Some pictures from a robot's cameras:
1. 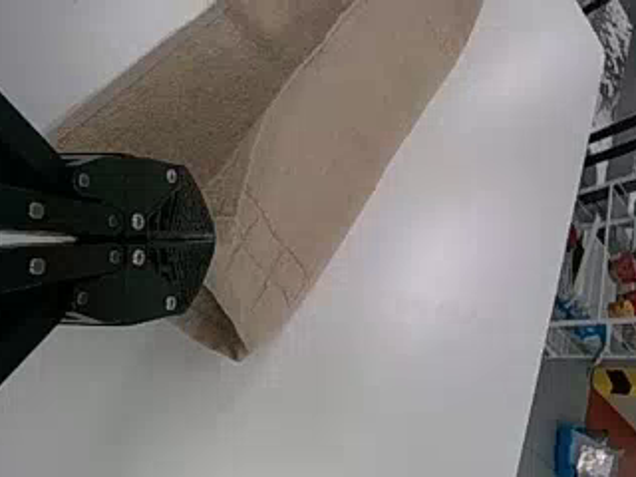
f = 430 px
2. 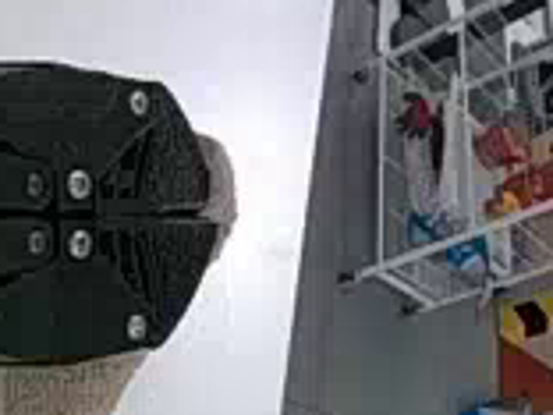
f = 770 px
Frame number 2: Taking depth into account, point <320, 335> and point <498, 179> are 0.581 m apart.
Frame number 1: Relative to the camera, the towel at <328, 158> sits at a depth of 0.365 m.
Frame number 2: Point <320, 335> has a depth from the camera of 1.800 m.
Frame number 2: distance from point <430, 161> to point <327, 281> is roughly 0.513 m
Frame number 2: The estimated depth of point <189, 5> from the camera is 0.617 m.
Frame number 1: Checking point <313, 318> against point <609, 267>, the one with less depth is point <313, 318>.
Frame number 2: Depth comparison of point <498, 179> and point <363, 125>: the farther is point <363, 125>.
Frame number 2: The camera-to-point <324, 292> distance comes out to 1.855 m.
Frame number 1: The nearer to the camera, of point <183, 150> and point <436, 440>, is point <183, 150>.
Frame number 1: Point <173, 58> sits 0.315 m from the camera.
